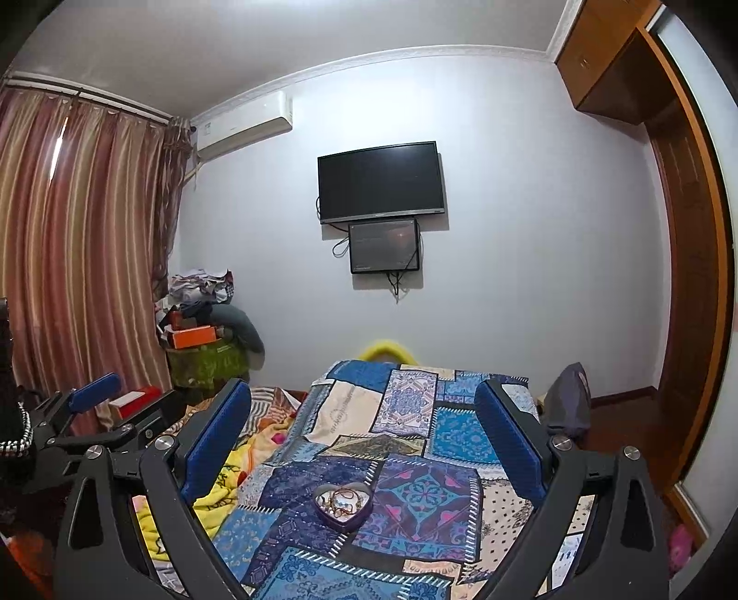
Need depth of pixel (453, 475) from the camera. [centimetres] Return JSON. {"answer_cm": 47.0}
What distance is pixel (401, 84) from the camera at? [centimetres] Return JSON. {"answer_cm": 145.0}
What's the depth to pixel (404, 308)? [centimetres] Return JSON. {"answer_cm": 165.3}
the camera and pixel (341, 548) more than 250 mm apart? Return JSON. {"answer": true}
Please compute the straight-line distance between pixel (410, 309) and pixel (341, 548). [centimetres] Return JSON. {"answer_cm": 141.2}
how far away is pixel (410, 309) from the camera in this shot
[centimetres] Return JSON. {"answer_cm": 164.5}
